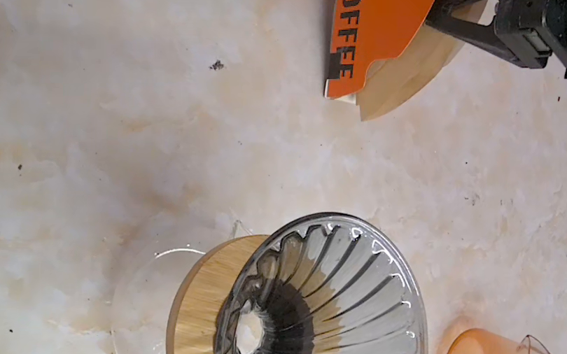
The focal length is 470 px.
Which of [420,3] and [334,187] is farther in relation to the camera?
[334,187]

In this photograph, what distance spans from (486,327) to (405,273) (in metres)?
0.377

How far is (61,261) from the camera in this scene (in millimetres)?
297

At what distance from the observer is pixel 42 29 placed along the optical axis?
0.316 m

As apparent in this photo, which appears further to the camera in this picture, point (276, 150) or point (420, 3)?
point (276, 150)

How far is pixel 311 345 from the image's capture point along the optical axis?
0.241 meters

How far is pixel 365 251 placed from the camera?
0.213m

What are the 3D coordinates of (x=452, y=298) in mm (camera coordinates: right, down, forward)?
(183, 125, 503)

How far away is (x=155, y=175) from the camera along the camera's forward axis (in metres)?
0.342

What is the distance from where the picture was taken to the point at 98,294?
0.305 meters

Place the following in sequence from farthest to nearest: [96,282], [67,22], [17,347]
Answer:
1. [67,22]
2. [96,282]
3. [17,347]

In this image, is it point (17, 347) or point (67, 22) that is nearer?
point (17, 347)

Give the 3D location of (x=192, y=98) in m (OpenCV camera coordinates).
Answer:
(-0.070, -0.054, 0.369)

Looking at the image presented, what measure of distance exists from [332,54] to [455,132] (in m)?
0.193

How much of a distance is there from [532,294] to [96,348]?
0.523 meters

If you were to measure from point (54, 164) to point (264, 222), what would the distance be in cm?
16.3

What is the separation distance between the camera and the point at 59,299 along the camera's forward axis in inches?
11.51

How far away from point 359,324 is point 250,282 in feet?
0.247

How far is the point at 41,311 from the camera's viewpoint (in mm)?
285

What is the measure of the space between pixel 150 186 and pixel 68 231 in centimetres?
6.3

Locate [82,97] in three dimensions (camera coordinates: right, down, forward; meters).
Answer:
(-0.137, -0.049, 0.323)

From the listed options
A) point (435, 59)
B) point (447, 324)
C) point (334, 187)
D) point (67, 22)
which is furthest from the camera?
point (447, 324)

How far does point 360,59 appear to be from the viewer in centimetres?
40.6
